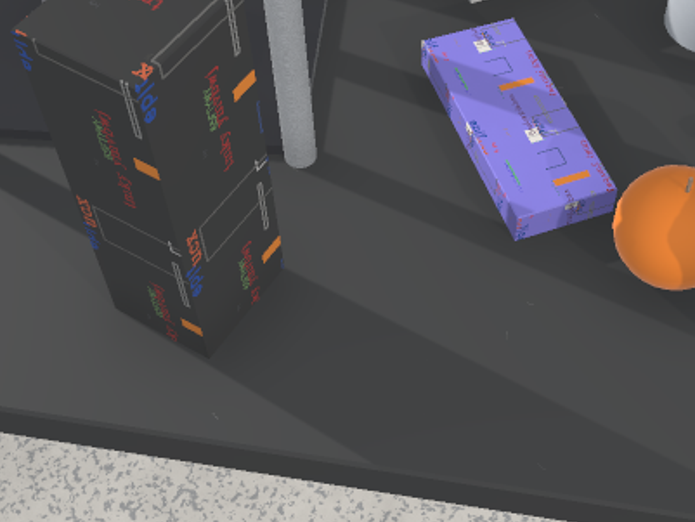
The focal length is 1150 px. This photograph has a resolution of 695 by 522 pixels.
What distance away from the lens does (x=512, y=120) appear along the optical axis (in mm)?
681

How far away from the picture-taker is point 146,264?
57.4cm

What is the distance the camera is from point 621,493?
0.564 metres

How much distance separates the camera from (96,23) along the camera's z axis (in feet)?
1.561

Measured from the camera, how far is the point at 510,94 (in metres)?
0.693

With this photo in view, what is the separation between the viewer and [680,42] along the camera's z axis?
74.3cm

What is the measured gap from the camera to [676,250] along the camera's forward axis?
58.7 cm

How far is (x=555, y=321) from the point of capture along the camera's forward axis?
624 mm
